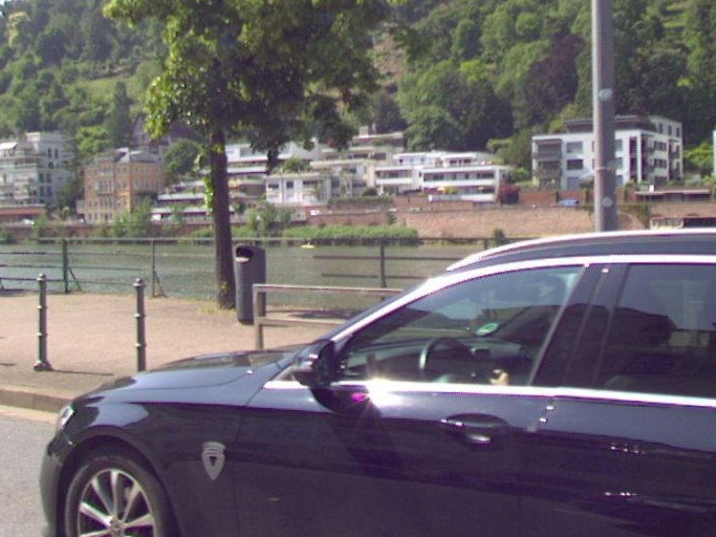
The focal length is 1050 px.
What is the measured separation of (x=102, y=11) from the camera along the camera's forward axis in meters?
14.6

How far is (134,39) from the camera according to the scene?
52.9 ft

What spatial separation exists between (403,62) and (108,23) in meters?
4.25

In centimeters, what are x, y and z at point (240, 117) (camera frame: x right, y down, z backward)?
(-166, -208, -1465)

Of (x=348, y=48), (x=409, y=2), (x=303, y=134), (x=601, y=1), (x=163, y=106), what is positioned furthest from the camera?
(x=303, y=134)

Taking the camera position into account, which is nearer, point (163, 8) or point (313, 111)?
point (163, 8)

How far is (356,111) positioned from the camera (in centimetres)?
1674

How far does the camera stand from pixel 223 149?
15809 mm

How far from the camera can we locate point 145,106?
51.7 ft

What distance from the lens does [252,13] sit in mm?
13102

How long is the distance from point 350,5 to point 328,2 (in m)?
0.50

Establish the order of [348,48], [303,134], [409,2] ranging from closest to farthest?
[409,2] → [348,48] → [303,134]

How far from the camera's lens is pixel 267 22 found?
13326 millimetres

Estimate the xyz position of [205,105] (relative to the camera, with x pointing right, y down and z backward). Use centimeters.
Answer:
(-219, -227, -1477)

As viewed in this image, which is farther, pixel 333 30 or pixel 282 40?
pixel 333 30

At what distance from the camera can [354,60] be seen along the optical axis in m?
14.6

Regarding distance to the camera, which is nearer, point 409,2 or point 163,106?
point 409,2

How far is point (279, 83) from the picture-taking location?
14.9 m

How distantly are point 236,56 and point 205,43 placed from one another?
0.42 m

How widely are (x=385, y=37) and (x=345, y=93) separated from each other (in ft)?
8.12

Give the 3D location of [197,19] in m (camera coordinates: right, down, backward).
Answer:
(-2.13, -3.20, -13.58)

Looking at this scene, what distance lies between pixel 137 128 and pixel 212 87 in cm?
145

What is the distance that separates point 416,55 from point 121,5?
4349mm
